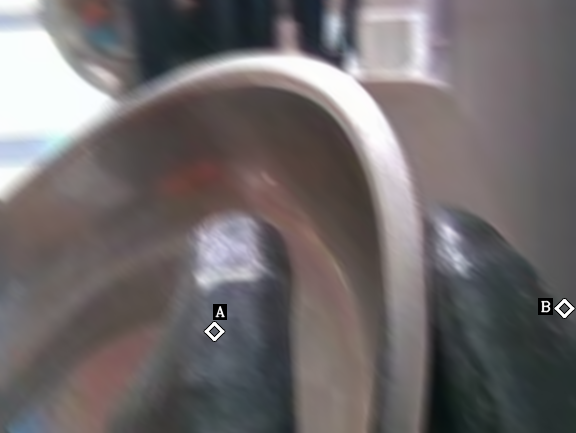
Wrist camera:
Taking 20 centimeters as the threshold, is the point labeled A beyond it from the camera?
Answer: no
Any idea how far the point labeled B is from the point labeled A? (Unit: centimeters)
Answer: 3.4 centimeters
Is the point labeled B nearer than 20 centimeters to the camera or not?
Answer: yes
